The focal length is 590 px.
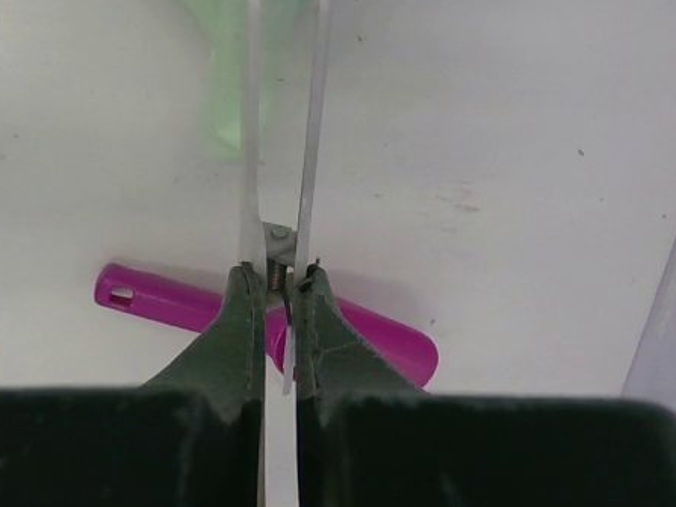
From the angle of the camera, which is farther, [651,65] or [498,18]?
[651,65]

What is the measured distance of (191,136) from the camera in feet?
1.088

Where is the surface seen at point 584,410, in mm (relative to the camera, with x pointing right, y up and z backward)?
(14, -9, -36)

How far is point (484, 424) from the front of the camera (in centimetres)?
3.5

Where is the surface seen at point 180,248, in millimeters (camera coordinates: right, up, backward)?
(-97, 3, -358)

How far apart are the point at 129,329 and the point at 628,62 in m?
0.400

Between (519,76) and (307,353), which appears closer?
(307,353)

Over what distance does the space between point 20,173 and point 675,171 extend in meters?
0.499

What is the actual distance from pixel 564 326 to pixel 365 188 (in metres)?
0.253

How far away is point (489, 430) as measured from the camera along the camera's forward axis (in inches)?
1.36

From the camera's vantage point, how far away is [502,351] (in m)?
0.519

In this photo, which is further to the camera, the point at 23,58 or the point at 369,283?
the point at 369,283

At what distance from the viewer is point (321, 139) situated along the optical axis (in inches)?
14.41

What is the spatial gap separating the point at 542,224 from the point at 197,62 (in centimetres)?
29.7

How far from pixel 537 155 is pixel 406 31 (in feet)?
0.489

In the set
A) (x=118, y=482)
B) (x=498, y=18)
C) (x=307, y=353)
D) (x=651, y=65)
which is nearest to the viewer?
(x=118, y=482)

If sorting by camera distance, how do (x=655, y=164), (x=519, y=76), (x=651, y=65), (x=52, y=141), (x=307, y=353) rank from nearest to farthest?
(x=307, y=353)
(x=52, y=141)
(x=519, y=76)
(x=651, y=65)
(x=655, y=164)

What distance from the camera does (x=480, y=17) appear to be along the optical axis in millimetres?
375

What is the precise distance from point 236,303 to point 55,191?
24.4cm

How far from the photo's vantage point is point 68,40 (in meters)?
0.284

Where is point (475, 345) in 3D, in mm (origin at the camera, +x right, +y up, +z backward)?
(112, -75, -502)

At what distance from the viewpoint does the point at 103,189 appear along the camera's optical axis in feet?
1.064

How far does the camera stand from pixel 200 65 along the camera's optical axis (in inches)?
12.47
